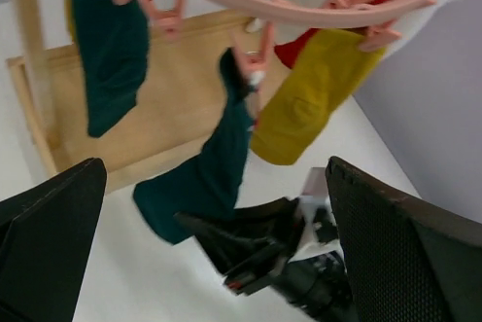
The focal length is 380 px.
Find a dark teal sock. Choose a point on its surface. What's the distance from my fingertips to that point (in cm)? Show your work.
Where the fingertips would meet: at (211, 167), depth ≈ 14.9 cm
Dark teal sock: at (112, 32), depth ≈ 34.2 cm
Forward = object depth − fingertip depth = 34.2 − 14.9 = 19.3 cm
Right of the fingertips ≈ -8.8 cm
Down from the fingertips ≈ -9.6 cm
Straight-line distance = √(forward² + right² + down²) = √(19.3² + (-8.8)² + (-9.6)²) = 23.3 cm
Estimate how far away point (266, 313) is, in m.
0.550
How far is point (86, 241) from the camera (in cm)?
13.0
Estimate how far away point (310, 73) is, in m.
0.403
